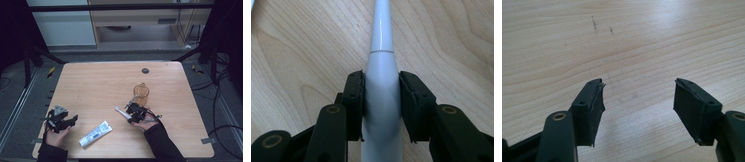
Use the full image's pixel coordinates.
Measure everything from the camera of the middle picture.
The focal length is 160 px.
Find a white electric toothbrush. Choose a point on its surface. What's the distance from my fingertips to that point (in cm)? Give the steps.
Where the fingertips would meet: at (379, 83), depth ≈ 11.2 cm
White electric toothbrush: at (381, 63), depth ≈ 8.7 cm
Ahead = object depth - fingertip depth = 8.7 - 11.2 = -2.5 cm
Right of the fingertips ≈ -0.1 cm
Down from the fingertips ≈ -1.2 cm
Straight-line distance = √(ahead² + right² + down²) = √((-2.5)² + (-0.1)² + (-1.2)²) = 2.8 cm
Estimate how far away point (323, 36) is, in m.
0.118
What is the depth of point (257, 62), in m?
0.118
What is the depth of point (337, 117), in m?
0.064
